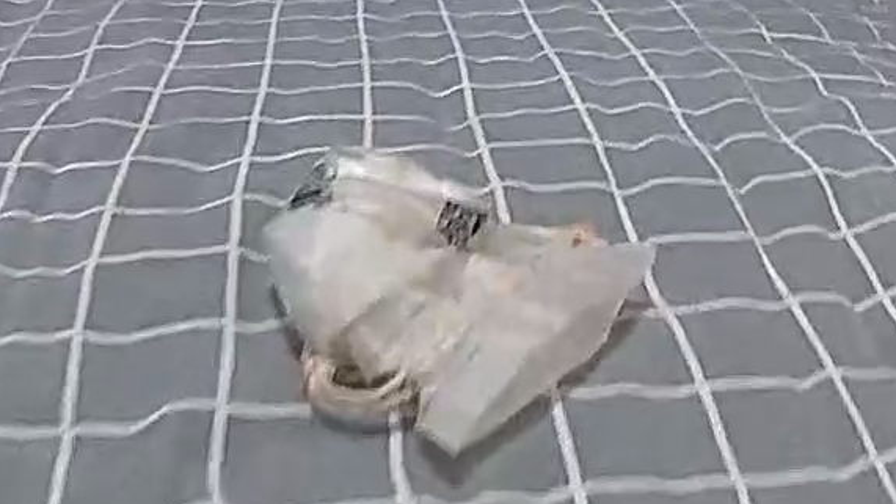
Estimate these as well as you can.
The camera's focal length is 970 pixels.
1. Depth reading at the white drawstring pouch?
27.1 cm.
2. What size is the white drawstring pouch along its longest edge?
9.7 cm.
